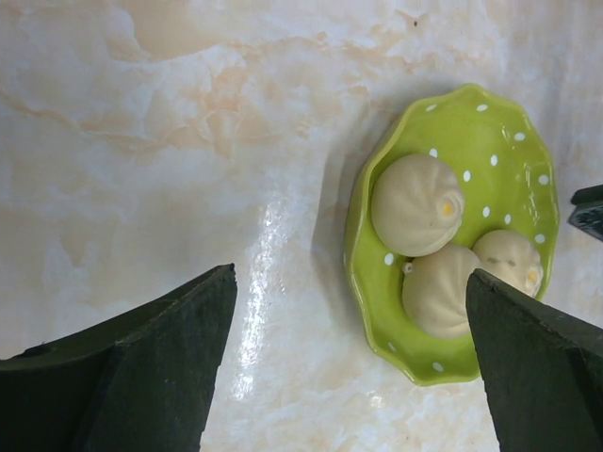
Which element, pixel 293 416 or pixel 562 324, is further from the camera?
pixel 293 416

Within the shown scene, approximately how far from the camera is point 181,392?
10.8 cm

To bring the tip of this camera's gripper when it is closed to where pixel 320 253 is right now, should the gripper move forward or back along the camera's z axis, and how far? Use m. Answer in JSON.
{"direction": "forward", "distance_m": 0.083}

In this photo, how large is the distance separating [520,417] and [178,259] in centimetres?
15.4

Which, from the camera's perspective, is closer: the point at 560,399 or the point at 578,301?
the point at 560,399

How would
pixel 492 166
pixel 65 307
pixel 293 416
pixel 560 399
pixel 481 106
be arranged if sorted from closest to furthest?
pixel 560 399 → pixel 65 307 → pixel 293 416 → pixel 481 106 → pixel 492 166

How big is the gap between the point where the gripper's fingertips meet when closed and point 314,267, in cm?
8.3

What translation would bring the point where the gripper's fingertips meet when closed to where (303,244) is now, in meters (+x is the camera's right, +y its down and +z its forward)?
(-0.015, -0.009, 0.078)

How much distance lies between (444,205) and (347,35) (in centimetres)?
10.9

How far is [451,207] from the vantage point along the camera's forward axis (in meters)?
0.214

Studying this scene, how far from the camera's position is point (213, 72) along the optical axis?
0.196 metres

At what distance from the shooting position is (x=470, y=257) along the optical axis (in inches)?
9.28

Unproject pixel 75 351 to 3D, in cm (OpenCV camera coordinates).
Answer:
(-4.1, 2.3, 7.9)

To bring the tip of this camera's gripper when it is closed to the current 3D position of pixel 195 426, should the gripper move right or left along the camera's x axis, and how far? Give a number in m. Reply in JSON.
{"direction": "left", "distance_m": 0.046}

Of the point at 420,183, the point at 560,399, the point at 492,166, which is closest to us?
the point at 560,399

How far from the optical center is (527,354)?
9.2 centimetres

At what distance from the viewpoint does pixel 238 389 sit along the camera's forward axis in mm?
217

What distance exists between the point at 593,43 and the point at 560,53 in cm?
5.6

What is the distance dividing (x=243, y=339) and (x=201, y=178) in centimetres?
8.5

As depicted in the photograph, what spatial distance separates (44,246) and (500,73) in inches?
11.78

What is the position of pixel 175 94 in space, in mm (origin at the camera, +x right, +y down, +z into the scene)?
(-56, -59, 189)

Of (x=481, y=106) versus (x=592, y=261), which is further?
(x=592, y=261)

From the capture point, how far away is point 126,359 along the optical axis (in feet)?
0.271

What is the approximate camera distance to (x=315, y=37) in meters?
0.217

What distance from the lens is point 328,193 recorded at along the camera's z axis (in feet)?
0.755

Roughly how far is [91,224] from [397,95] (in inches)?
7.03

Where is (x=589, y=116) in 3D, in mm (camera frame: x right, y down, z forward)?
(267, -102, 348)
